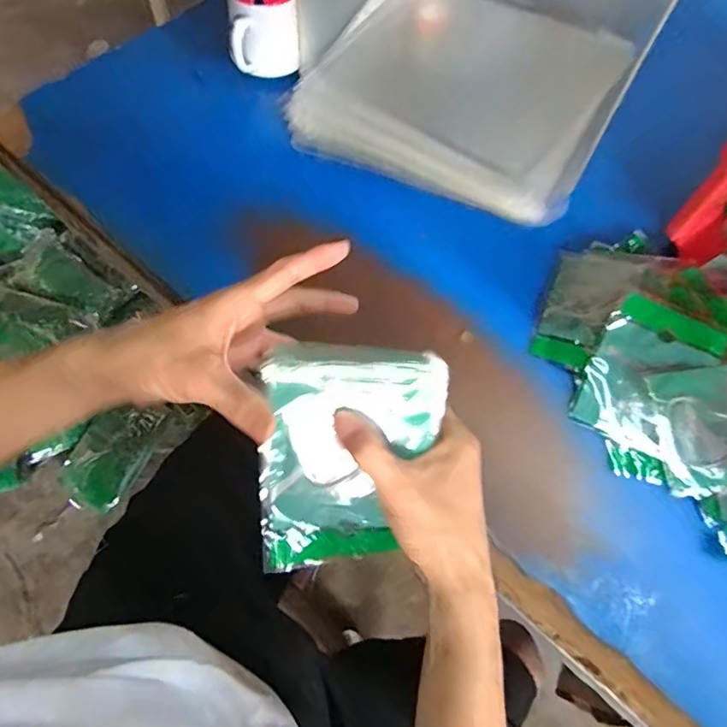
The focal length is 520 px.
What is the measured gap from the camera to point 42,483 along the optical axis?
3.709ft

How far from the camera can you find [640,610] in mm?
410

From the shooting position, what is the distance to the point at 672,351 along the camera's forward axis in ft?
1.572

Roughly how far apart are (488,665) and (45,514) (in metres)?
1.129

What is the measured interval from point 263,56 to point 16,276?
93.6 cm

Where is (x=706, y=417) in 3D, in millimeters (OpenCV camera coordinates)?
(305, 48, 460)

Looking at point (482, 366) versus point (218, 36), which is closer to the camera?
point (482, 366)

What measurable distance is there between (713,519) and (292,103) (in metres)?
0.615

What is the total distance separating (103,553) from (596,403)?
56.1 cm

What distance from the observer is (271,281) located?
0.342 m

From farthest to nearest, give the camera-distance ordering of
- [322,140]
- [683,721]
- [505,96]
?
[505,96]
[322,140]
[683,721]

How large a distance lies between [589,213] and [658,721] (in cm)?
47.1

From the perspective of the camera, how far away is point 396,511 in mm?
309

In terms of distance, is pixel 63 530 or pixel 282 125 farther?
pixel 63 530

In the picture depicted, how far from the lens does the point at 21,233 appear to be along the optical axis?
4.379ft

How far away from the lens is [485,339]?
0.510 m

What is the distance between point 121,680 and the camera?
385mm

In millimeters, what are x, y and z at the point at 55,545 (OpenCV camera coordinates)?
(-661, 389, 1110)

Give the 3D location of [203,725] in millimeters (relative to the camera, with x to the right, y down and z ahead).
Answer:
(-122, 275, 394)

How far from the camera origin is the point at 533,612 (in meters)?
0.417

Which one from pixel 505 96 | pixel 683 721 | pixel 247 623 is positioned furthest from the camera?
pixel 505 96

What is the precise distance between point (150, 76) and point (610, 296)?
24.17 inches

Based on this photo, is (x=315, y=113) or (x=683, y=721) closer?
(x=683, y=721)
